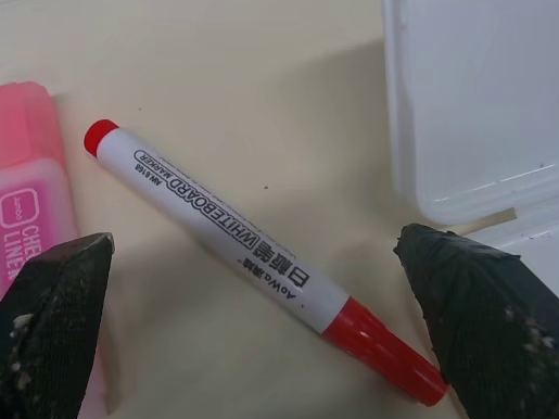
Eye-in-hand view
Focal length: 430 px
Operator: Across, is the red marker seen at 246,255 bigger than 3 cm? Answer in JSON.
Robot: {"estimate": false}
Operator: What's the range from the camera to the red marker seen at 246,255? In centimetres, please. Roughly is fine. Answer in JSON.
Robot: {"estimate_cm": 12}
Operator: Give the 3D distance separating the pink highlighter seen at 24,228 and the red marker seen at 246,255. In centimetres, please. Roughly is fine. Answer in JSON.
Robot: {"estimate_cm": 6}
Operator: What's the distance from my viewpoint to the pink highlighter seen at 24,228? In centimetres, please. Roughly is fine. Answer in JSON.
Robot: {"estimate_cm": 12}
